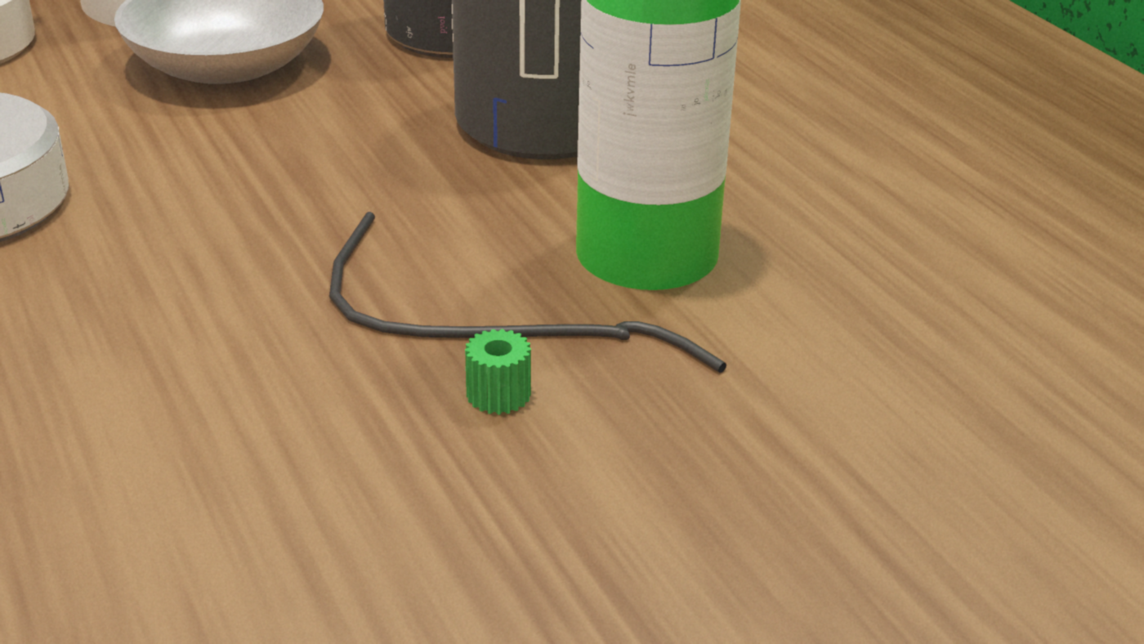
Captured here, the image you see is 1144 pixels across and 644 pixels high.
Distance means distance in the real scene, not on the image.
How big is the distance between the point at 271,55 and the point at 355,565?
1.106 ft

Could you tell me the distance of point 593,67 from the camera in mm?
579

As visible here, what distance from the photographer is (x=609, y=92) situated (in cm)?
57.7

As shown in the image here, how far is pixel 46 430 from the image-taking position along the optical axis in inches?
21.23

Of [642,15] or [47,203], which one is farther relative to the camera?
[47,203]

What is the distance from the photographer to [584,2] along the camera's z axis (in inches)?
22.56

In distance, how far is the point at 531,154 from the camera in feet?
2.300

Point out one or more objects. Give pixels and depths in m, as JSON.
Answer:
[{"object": "bowl", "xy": [218, 34], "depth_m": 0.805}]

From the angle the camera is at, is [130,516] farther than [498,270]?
No

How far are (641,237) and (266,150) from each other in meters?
0.204

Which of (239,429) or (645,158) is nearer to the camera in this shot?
(239,429)

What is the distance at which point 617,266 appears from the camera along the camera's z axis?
617mm

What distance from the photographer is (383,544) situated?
0.494 metres

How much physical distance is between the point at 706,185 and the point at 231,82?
11.03 inches

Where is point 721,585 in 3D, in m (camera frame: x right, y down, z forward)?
(0.047, 0.083, 0.482)

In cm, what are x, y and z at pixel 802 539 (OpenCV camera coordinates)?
(7.5, 7.1, 50.0)

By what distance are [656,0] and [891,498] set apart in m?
0.194

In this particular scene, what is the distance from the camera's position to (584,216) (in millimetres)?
620
